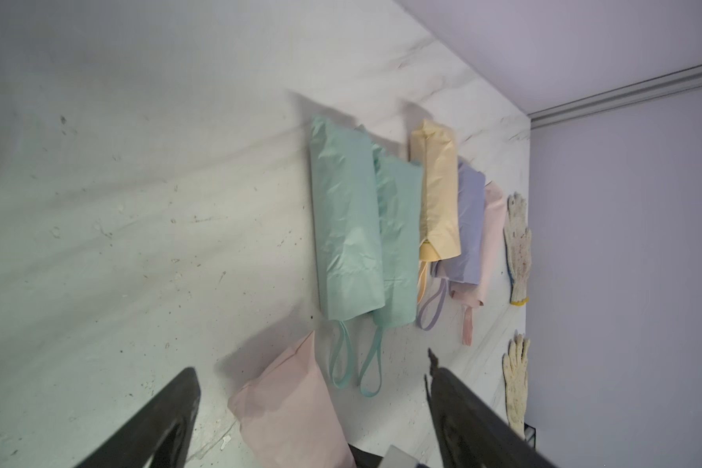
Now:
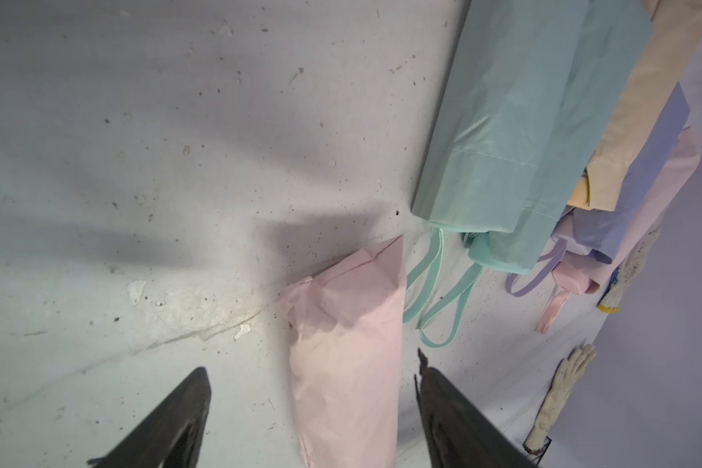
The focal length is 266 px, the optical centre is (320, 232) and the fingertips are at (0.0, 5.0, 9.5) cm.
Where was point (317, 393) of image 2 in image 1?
[270, 460]
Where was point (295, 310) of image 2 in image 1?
[238, 410]
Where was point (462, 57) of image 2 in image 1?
[317, 223]
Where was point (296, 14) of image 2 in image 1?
[215, 249]
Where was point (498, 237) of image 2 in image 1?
[379, 310]
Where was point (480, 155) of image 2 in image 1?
[342, 275]
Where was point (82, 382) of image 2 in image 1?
out of view
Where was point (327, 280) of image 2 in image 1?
[259, 381]
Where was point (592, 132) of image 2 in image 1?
[410, 230]
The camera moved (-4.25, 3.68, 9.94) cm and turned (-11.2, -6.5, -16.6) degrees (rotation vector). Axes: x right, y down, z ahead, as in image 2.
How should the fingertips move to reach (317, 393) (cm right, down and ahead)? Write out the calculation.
Match in image 1: (270, 460)
Lens distortion: small, but non-square pixels can throw off triangulation
Depth ≈ 13.4 cm
Right of the camera ≈ -0.1 cm
Down from the camera ≈ 7.6 cm
Offset = (right, down, depth) - fingertips = (-0.1, 7.6, 13.4) - (0.0, 5.0, 9.5) = (-0.1, 2.6, 3.9) cm
Between the fingers? no
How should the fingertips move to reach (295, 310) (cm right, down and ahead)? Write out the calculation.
Match in image 1: (238, 410)
Lens distortion: small, but non-square pixels can throw off triangulation
Depth ≈ 11.5 cm
Right of the camera ≈ -1.1 cm
Down from the camera ≈ 3.1 cm
Offset = (right, down, depth) - fingertips = (-1.1, 3.1, 11.5) - (0.0, 5.0, 9.5) = (-1.1, -1.9, 2.0) cm
Between the fingers? no
